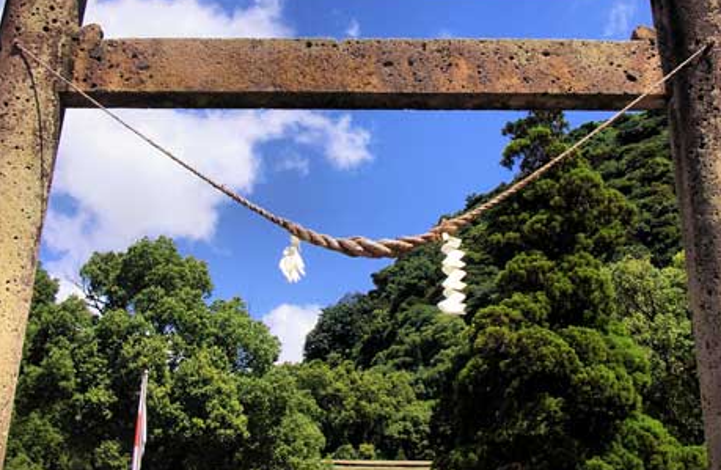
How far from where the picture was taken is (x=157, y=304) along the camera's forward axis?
28.2 meters

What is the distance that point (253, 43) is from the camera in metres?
5.09

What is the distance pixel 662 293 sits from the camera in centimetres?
2687

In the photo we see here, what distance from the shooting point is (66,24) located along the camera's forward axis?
16.8 ft

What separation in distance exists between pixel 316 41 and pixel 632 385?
673 inches

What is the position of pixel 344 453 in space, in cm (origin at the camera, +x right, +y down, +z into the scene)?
(-72, 1019, 4478)

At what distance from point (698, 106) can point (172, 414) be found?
2303 cm

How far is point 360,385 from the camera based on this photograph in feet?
156

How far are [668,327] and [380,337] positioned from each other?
3565 centimetres

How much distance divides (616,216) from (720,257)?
18894 millimetres

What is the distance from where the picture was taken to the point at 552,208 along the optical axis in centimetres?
2278

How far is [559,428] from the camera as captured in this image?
20100 mm

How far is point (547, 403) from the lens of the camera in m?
20.1

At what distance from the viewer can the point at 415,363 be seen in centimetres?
5302

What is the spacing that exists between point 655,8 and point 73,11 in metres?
3.30

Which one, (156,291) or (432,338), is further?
(432,338)

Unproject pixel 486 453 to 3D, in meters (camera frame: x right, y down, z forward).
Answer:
(2.79, 4.80, 21.02)

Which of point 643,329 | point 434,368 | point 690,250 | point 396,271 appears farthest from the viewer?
point 396,271

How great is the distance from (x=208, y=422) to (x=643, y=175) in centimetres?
3902

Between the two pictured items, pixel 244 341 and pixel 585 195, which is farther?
pixel 244 341

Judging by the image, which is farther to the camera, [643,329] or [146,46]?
[643,329]

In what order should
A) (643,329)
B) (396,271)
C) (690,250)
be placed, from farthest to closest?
(396,271) > (643,329) > (690,250)

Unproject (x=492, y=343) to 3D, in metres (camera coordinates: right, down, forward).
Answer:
(2.95, 2.39, 20.98)
